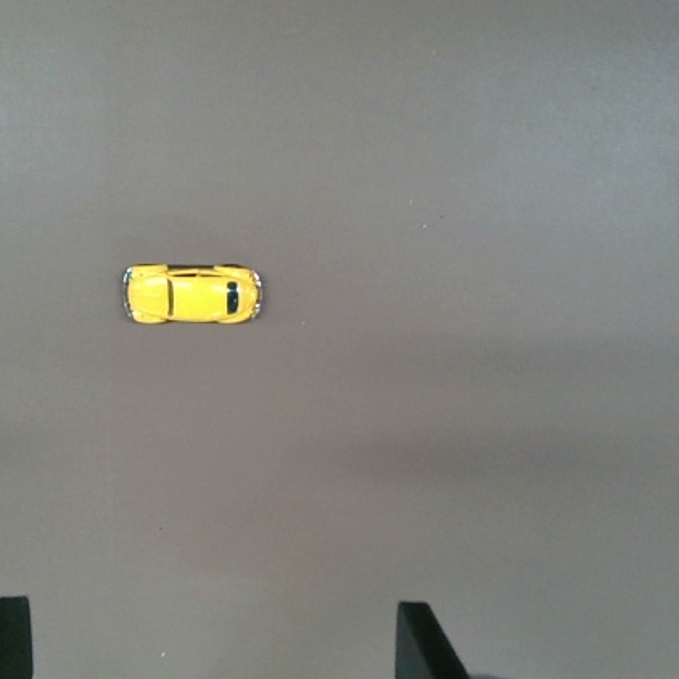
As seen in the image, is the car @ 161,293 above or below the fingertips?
above
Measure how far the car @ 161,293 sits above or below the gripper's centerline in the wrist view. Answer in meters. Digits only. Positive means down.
-0.096
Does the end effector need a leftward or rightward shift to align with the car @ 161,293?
left
